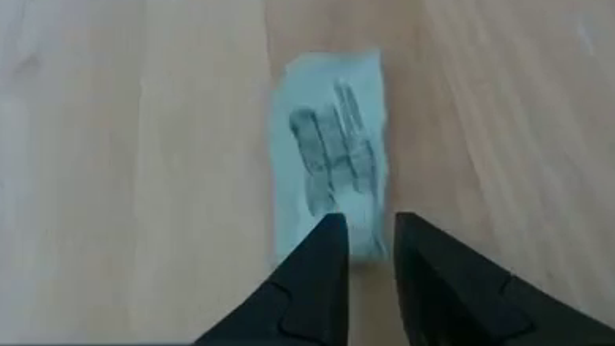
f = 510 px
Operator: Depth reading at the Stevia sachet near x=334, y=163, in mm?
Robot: 131mm.
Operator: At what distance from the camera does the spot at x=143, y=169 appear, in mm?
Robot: About 158mm from the camera.
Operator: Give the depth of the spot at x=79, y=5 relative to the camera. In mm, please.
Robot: Roughly 207mm from the viewpoint.
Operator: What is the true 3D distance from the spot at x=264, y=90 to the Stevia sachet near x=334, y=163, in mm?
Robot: Looks like 37mm.
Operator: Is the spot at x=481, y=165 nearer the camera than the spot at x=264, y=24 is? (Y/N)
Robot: Y.
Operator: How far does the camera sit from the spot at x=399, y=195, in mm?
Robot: The depth is 124mm.
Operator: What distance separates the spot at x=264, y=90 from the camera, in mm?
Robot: Roughly 152mm from the viewpoint.
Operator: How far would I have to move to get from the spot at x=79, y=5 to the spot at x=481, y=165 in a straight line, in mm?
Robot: About 174mm apart.
